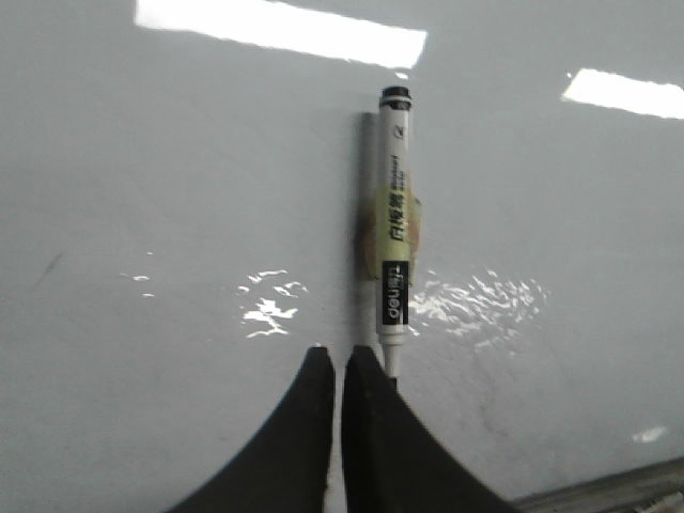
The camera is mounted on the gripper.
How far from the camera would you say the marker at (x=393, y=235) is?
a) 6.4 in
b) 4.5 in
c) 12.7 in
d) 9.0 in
d)
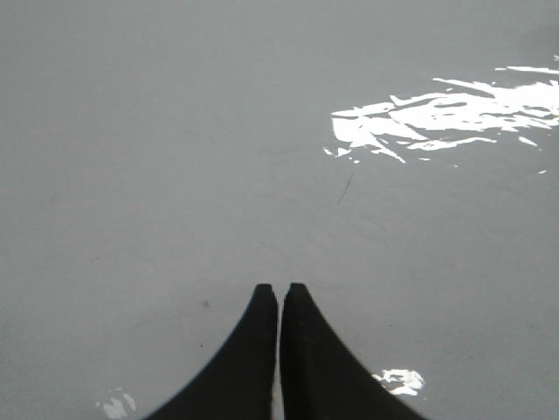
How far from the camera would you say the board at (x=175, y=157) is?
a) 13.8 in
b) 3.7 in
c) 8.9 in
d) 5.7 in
c)
